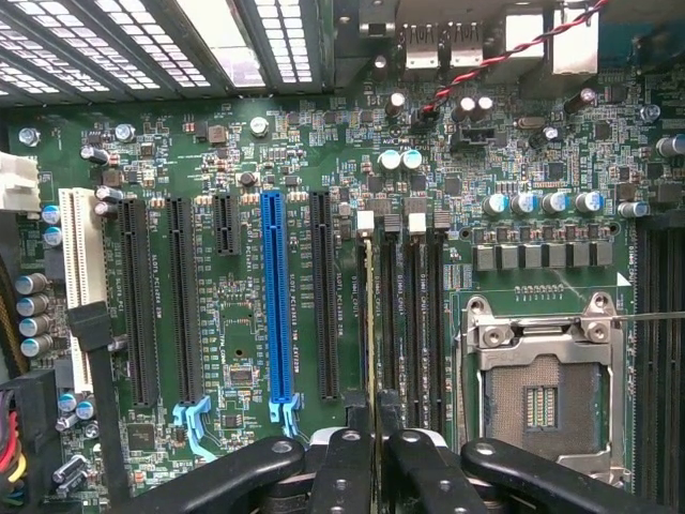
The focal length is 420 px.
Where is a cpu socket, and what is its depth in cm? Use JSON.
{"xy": [541, 397], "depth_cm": 18.9}
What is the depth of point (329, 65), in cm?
15.6
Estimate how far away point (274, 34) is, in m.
0.13
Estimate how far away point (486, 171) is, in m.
0.18
